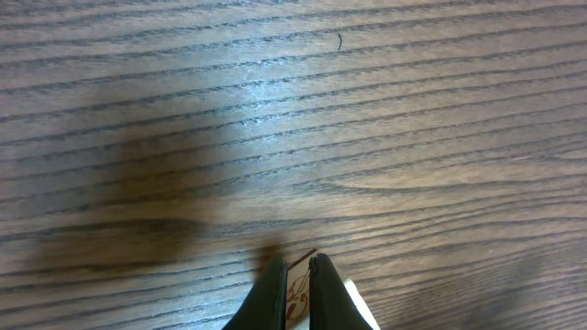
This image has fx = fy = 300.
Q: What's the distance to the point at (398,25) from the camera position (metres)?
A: 0.127 m
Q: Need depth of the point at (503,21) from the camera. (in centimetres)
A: 14.6 cm
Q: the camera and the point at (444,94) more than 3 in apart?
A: yep
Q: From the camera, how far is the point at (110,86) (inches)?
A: 3.8 in
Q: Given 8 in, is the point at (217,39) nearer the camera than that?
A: yep
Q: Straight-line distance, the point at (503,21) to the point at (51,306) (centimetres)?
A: 22.3 cm
